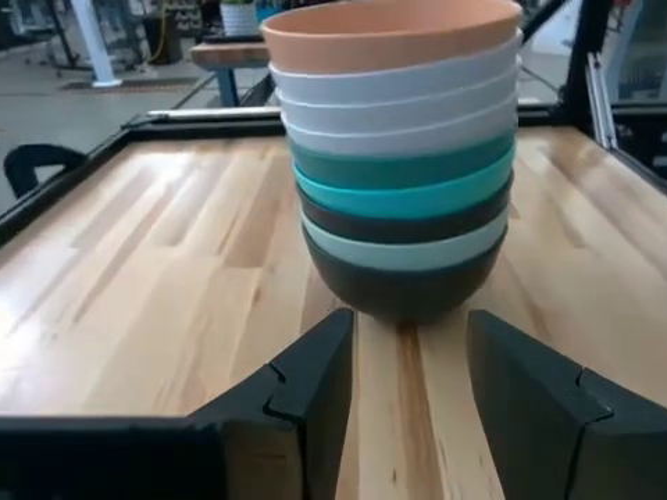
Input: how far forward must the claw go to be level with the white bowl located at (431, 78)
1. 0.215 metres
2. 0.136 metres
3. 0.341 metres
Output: 2.
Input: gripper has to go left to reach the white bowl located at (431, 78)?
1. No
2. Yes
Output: 1.
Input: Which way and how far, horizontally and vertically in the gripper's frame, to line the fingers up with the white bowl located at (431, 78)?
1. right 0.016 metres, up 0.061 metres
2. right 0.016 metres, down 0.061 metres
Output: 1.
